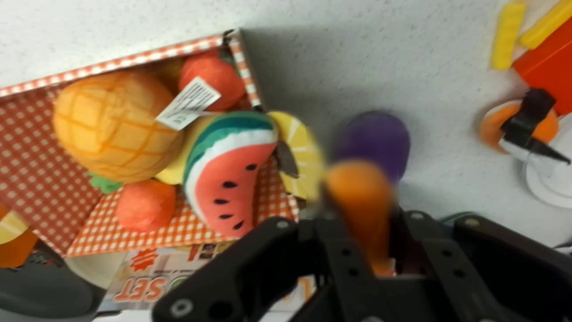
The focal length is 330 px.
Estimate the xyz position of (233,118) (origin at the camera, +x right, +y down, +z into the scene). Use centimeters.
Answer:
(-3.4, -2.7, 20.4)

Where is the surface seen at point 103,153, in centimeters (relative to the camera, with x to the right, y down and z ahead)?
(-12.0, -0.6, 21.4)

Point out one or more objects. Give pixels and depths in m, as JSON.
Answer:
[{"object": "watermelon slice plush", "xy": [230, 183], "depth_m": 0.223}, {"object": "orange plush toy", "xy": [359, 192], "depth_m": 0.144}, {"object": "yellow slice", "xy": [304, 152], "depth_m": 0.217}, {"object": "pineapple plush", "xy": [114, 127], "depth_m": 0.207}]

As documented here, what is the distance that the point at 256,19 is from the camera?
0.276m

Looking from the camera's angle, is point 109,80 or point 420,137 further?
point 420,137

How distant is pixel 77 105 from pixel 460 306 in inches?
8.82

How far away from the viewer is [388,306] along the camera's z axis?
0.246 feet

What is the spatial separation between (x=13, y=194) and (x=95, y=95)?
15.7cm

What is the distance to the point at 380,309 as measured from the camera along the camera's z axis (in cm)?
7.4

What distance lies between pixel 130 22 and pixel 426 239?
0.969 ft

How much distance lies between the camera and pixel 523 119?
10.67 inches

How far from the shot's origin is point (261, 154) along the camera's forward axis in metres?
0.212

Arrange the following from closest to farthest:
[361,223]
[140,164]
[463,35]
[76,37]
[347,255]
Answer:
[347,255], [361,223], [140,164], [463,35], [76,37]

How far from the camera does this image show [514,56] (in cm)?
27.8

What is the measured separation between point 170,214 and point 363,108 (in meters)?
0.215

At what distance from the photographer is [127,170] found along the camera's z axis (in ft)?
0.768

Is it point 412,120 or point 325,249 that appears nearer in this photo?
point 325,249

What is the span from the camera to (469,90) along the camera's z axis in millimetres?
301
